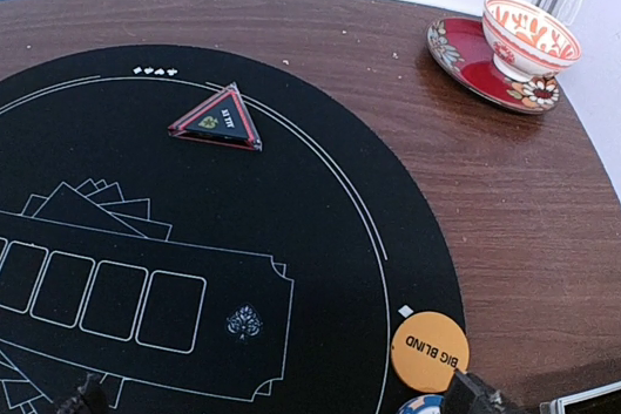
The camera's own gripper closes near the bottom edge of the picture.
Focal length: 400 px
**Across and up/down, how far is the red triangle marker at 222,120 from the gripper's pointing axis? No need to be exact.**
Aligning the claw with the red triangle marker at 222,120 in the gripper's own frame takes 4 cm to the left and 2 cm up.

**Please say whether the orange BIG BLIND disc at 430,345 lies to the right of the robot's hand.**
Yes

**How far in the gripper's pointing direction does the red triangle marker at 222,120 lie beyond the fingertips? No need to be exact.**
About 22 cm.

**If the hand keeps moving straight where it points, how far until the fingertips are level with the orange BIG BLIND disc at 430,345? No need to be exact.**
About 9 cm along the axis.

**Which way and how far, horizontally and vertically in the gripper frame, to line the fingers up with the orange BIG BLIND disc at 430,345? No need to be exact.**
Shift 9 cm to the right and 7 cm down.

